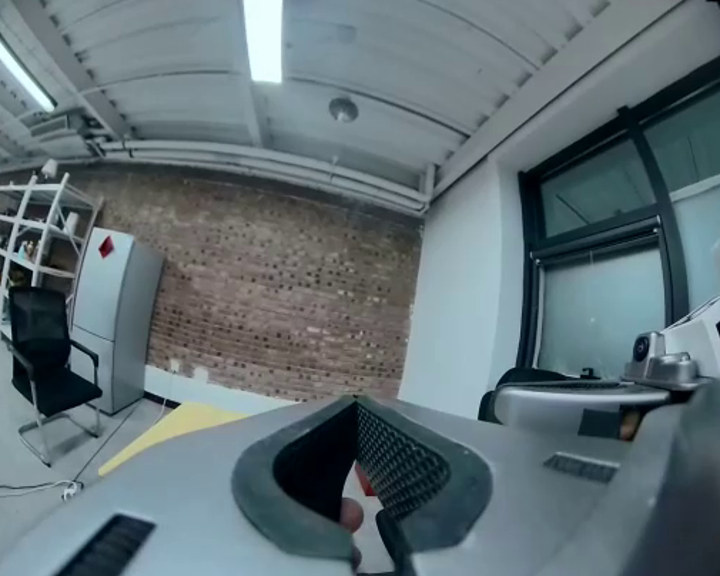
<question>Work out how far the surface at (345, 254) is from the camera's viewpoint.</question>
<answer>From where the picture was taken, the surface at (345, 254) is about 212.4 centimeters away.</answer>
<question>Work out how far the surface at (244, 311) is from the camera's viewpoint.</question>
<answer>From where the picture was taken, the surface at (244, 311) is about 182.0 centimeters away.</answer>
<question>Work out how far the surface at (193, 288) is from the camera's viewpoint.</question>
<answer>From where the picture was taken, the surface at (193, 288) is about 170.9 centimeters away.</answer>
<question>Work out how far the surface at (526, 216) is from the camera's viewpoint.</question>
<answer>From where the picture was taken, the surface at (526, 216) is about 131.5 centimeters away.</answer>
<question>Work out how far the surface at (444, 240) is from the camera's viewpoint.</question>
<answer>From where the picture was taken, the surface at (444, 240) is about 193.4 centimeters away.</answer>
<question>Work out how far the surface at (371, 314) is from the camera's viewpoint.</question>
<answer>From where the picture was taken, the surface at (371, 314) is about 212.6 centimeters away.</answer>
